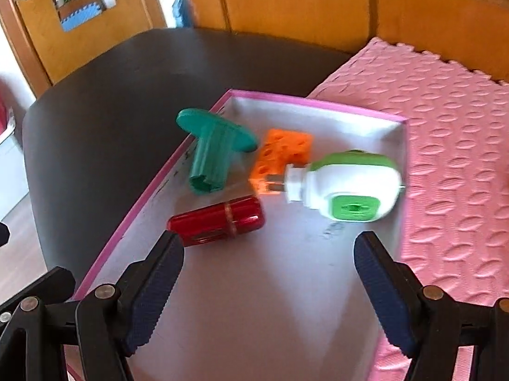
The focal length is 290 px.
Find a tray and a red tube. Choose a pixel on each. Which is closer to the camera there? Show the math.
Tray: at (265, 338), depth ≈ 15.5 cm
Red tube: at (237, 216), depth ≈ 19.9 cm
Comparison: 15.5 < 19.9
Closer to the camera: tray
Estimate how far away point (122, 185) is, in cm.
30.8
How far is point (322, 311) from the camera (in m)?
0.16
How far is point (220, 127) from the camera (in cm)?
23.7
